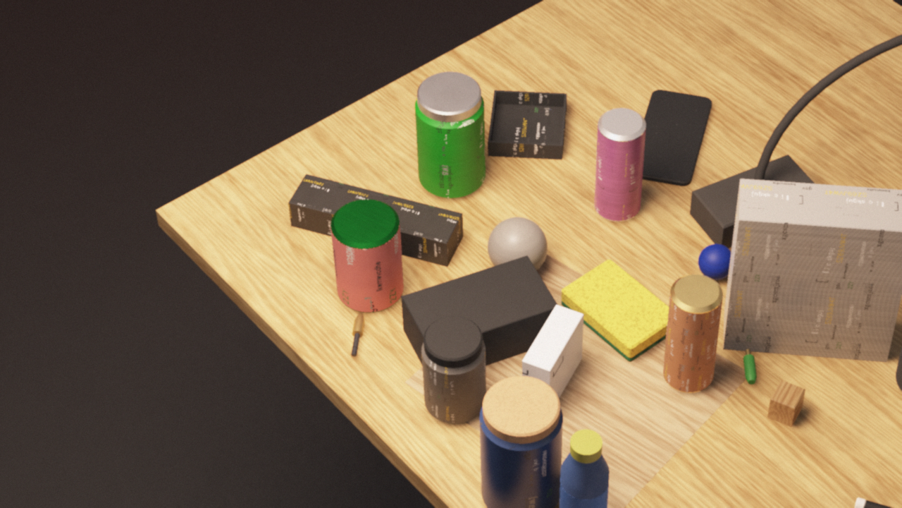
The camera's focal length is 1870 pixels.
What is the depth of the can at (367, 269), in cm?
208.7
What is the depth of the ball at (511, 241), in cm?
202.8
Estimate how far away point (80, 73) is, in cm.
363.0
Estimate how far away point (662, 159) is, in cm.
220.4
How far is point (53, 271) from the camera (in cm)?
327.0
